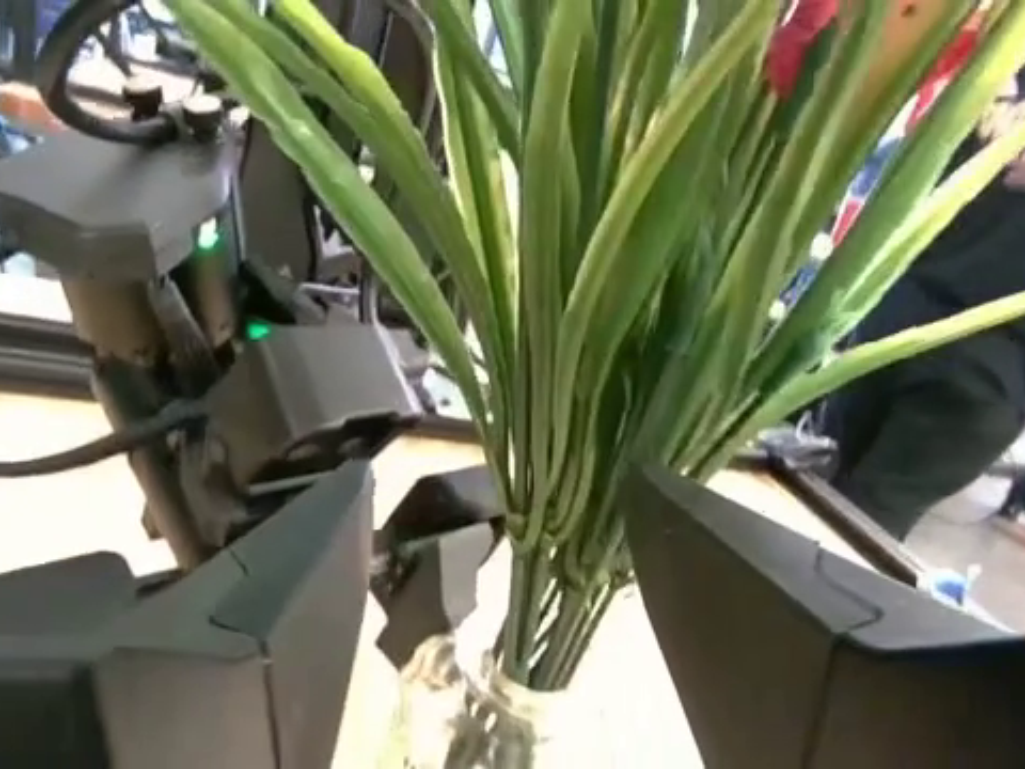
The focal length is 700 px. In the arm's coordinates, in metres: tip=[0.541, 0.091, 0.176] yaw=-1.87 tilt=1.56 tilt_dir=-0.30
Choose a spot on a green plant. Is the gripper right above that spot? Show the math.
Green plant: pixel (622, 216)
Going straight down, the gripper lands at: (515, 497)
Error right in the picture ≈ 0.001 m
Error up in the picture ≈ -0.002 m
Picture right, in the arm's axes = (cos(yaw), sin(yaw)) = (cos(-1.87), sin(-1.87)) = (-0.295, -0.956)
Picture up, in the arm's axes = (-sin(yaw), cos(yaw)) = (0.956, -0.295)
Move = error right × picture right + error up × picture up = 0.001 × (-0.295, -0.956) + (-0.002) × (0.956, -0.295) = (-0.002, 0.000) m
New position = tip + move = (0.541, 0.091) + (-0.002, 0.000) = (0.539, 0.091) m
Length of the move = √((-0.002)² + 0.000²) = 0.002 m
Lined up (within 0.02 m)? 0.002 < 0.02, so yes
